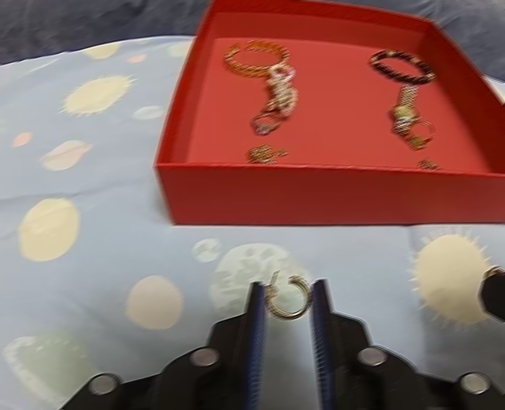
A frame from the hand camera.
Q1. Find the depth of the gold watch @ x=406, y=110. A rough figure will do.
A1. 10 inches.

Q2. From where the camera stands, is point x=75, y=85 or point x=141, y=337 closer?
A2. Point x=141, y=337.

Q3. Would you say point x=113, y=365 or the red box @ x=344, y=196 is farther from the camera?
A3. The red box @ x=344, y=196.

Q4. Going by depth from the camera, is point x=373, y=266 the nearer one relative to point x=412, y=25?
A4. Yes.

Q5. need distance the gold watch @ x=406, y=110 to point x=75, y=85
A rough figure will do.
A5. 12 inches.

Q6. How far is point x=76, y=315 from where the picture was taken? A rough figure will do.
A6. 6 inches.

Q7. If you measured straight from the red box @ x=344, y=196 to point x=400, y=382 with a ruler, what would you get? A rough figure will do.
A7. 4 inches.

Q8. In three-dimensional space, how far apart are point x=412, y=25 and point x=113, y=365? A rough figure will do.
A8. 16 inches.

